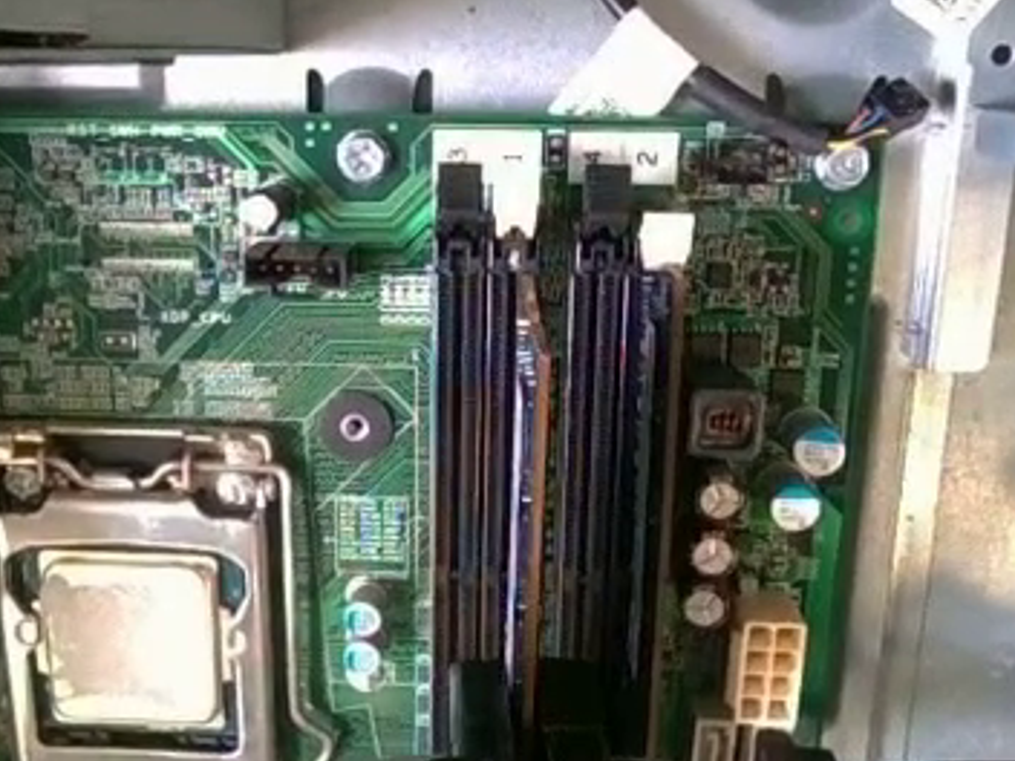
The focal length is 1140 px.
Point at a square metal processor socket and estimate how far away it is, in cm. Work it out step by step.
Pixel: (131, 655)
Edges: (41, 639), (220, 639)
Span in pixels = 220 - 41 = 179 px
Actual span ~ 3.1 cm
Depth = focal length * actual span / span in pixels = 1140 * 3.1 / 179 = 19.7 cm
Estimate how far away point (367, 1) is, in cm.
17.8
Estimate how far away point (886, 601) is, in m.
0.204
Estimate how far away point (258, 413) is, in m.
0.187
